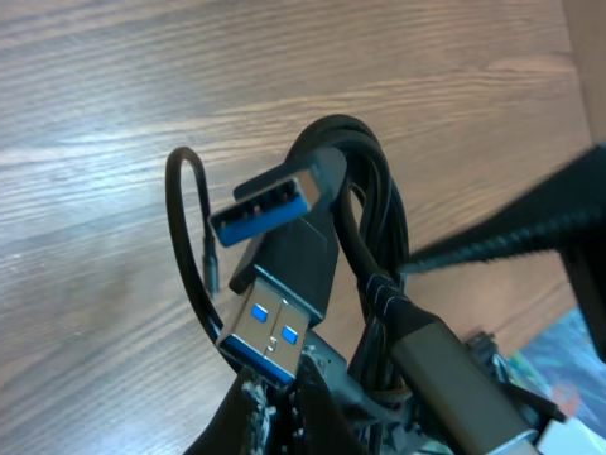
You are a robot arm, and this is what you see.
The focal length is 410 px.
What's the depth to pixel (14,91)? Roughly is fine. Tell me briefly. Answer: 33 centimetres or so.
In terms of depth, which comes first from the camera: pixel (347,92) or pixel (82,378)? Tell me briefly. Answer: Going with pixel (82,378).
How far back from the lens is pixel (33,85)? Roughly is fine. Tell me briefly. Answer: 33 centimetres or so.
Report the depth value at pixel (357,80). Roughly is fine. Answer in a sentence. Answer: The depth is 50 centimetres.
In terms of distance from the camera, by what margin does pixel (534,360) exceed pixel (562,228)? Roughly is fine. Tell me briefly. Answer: Approximately 91 centimetres.
